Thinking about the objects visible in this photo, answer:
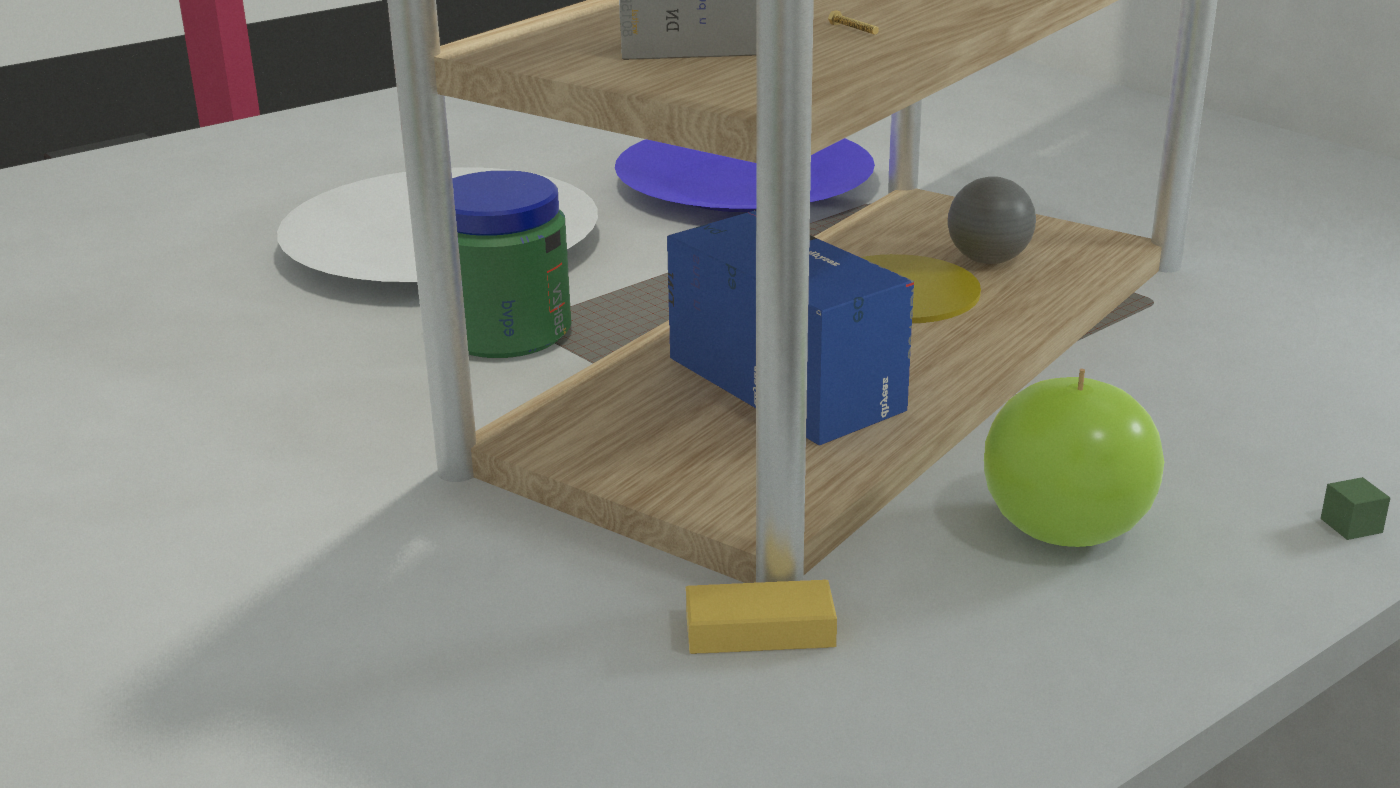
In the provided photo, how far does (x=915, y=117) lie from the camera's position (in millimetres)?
1133

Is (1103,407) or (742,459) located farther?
(742,459)

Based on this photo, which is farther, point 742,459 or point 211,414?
point 211,414

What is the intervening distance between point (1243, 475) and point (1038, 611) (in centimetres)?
17.6

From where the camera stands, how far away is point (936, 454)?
2.728ft

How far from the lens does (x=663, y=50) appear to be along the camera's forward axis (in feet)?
2.336

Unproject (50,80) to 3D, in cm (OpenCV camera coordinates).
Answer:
(-195.5, -94.4, 471.4)

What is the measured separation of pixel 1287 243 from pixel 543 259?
0.533 metres

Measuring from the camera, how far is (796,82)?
60.4 centimetres

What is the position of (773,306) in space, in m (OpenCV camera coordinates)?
(0.030, -0.036, 0.647)

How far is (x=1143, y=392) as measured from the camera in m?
0.901

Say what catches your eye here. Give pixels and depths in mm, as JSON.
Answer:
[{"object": "bolt", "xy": [850, 22], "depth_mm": 753}, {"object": "jar", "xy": [512, 262], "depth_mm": 921}]

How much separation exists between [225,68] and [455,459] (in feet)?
4.530

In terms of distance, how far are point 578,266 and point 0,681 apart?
50.7 cm

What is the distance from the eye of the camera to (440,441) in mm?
814

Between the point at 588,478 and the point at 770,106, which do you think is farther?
the point at 588,478

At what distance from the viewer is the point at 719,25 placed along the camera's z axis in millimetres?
708

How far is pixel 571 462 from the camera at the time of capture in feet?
2.636
